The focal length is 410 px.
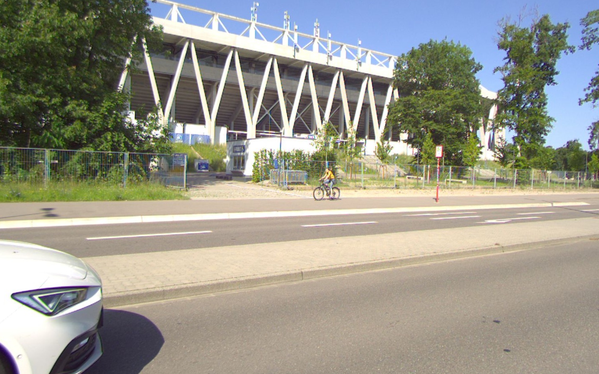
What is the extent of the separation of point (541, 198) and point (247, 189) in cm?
1874

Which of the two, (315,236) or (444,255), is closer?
(444,255)

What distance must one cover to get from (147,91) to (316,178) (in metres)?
54.2

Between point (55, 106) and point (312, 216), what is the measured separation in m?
14.6

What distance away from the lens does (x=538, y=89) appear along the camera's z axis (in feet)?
182

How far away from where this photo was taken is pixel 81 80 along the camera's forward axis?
66.2ft

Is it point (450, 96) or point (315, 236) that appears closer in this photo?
point (315, 236)

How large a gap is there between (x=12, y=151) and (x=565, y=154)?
77.5m

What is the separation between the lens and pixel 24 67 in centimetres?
1931

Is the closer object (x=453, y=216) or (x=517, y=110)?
(x=453, y=216)

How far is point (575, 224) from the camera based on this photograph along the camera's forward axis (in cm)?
1222

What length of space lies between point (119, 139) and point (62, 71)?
4.45 metres

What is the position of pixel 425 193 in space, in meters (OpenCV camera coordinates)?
(8.07, 0.42, 27.16)

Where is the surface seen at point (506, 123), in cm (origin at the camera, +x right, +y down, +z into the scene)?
(2514, -754, 5181)

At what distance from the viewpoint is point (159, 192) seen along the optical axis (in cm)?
1884

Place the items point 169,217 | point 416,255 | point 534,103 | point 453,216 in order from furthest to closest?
point 534,103 > point 453,216 > point 169,217 > point 416,255

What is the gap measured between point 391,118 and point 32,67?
43735 mm

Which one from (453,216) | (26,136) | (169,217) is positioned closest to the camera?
(169,217)

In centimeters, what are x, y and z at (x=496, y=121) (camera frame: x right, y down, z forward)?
(2460, -791, 5322)

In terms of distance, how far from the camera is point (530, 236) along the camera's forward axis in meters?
9.81

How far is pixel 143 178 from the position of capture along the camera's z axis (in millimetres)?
24364

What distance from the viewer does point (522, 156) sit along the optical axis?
5167cm

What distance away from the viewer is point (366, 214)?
15.8 metres
